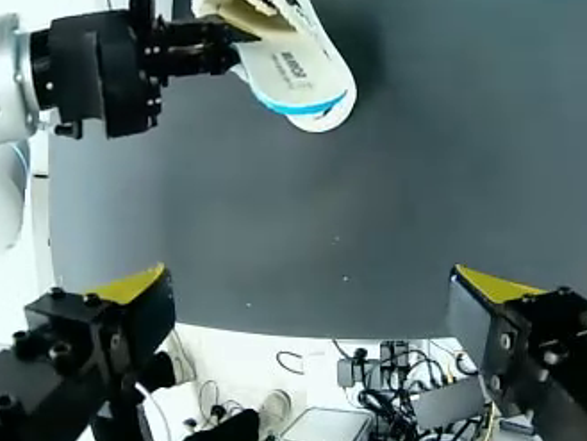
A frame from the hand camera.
Operator: Depth reading at the table at [507, 111]? A rough figure will do.
Robot: Approx. 0.29 m.
Operator: Depth reading at pixel [325, 375]? A rough figure will do.
Robot: Approx. 1.13 m.
Operator: Depth reading at pixel [113, 120]? A rough figure will do.
Robot: Approx. 0.21 m.
Operator: Depth reading at pixel [562, 197]? A rough figure will do.
Robot: Approx. 0.27 m.
Operator: Depth reading at pixel [332, 295]? A rough figure will do.
Robot: Approx. 0.38 m.
Operator: Depth reading at pixel [329, 227]? A rough figure will do.
Robot: Approx. 0.38 m.
Operator: Depth estimate for pixel [27, 206], please. A rough figure will do.
Robot: Approx. 0.99 m.
Operator: Any idea how far pixel [113, 120] is from the table at [507, 111]? A rough figure will do.
Robot: Approx. 0.32 m.
